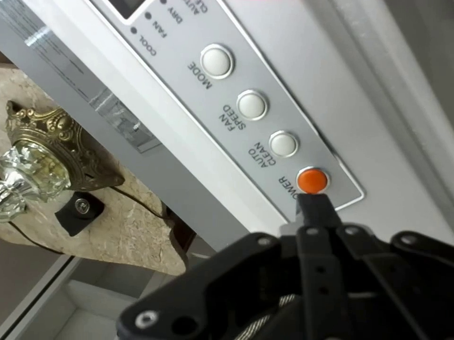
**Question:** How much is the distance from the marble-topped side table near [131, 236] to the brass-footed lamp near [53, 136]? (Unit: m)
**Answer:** approx. 0.314 metres

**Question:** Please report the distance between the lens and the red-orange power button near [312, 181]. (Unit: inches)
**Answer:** approx. 7.1 inches

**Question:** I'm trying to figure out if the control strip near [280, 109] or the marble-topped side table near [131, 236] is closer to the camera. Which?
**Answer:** the control strip

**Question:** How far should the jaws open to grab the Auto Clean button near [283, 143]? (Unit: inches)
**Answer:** approx. 0.6 inches

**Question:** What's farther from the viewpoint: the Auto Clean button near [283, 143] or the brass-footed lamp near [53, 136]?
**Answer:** the brass-footed lamp

